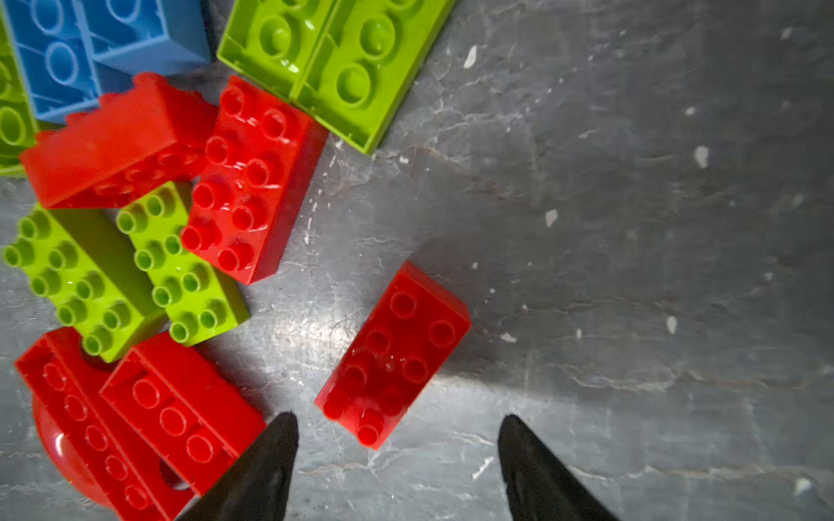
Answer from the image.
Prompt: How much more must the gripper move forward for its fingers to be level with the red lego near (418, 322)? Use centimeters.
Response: Around 2.2 centimeters.

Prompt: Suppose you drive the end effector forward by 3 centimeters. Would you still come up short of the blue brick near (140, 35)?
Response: Yes.

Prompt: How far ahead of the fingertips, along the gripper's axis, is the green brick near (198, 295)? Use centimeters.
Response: Around 4.7 centimeters.

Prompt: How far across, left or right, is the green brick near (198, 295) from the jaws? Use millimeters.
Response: Left: 86 millimeters.

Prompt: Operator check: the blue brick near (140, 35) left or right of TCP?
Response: Left.

